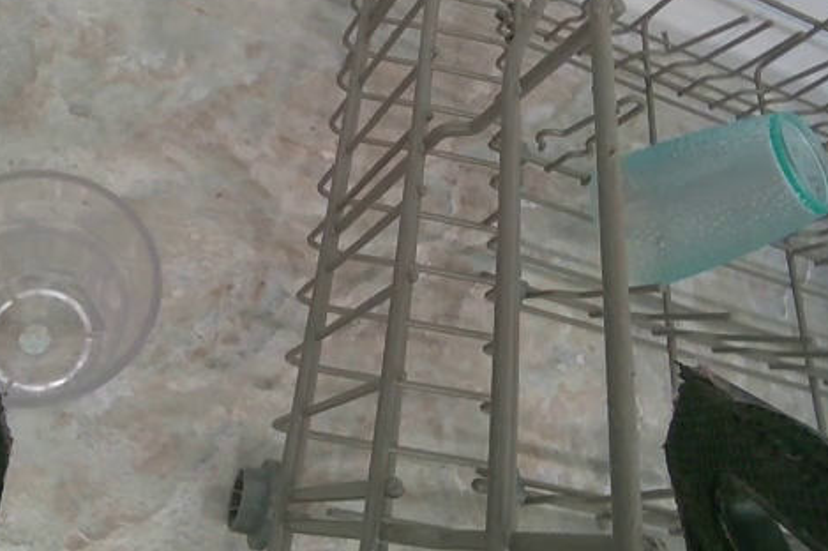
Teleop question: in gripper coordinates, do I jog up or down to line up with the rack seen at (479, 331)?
It's down in the gripper's frame.

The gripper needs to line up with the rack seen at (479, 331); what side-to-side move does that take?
About 0.082 metres to the right, I think.

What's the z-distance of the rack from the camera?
Roughly 0.393 metres from the viewpoint.

